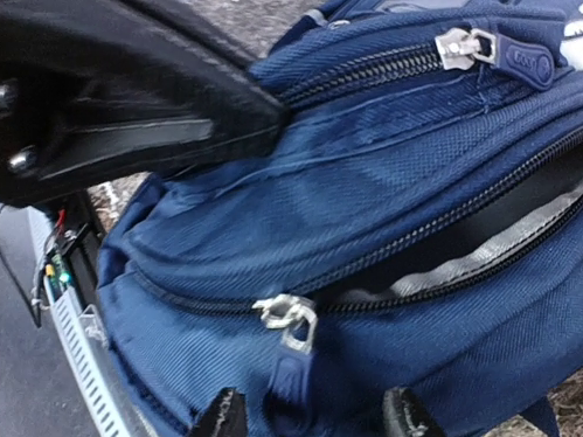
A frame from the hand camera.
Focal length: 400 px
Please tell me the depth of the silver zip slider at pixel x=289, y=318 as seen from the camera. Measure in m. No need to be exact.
0.08 m
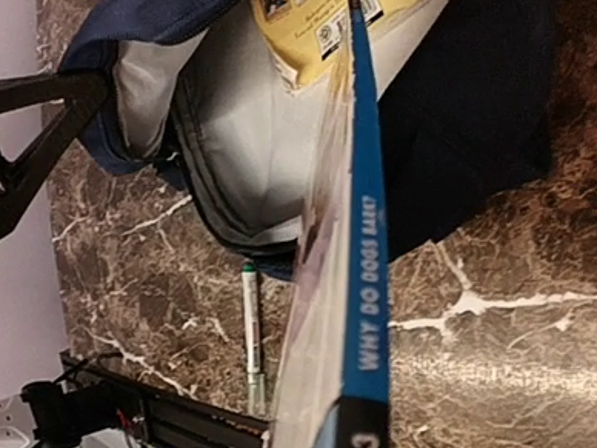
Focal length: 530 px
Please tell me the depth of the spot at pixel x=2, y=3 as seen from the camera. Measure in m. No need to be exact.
0.79 m
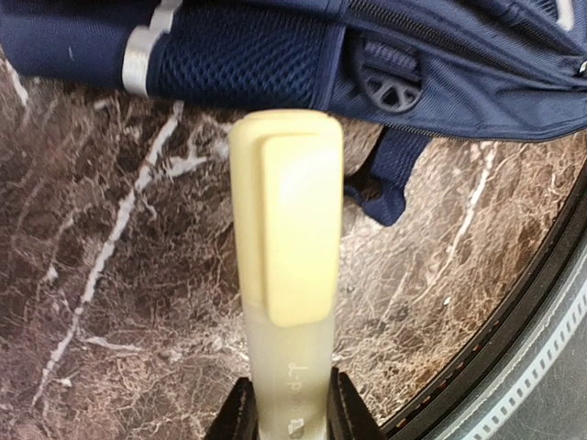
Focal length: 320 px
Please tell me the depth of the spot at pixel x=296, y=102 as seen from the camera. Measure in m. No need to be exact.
0.11 m
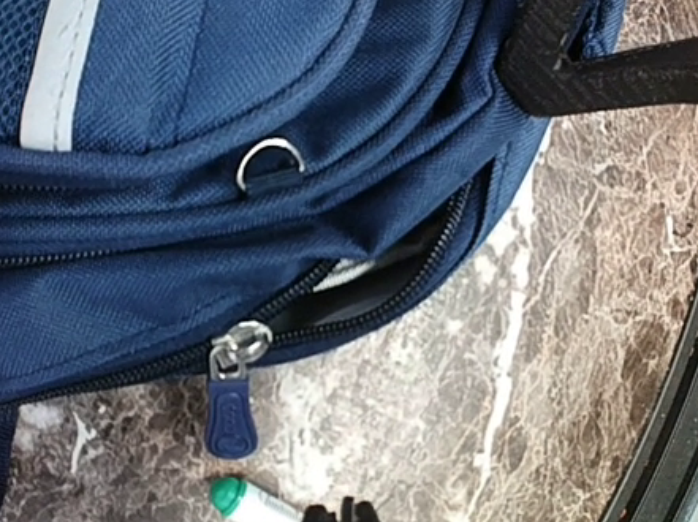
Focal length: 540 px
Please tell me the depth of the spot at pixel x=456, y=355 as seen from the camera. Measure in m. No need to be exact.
0.16 m
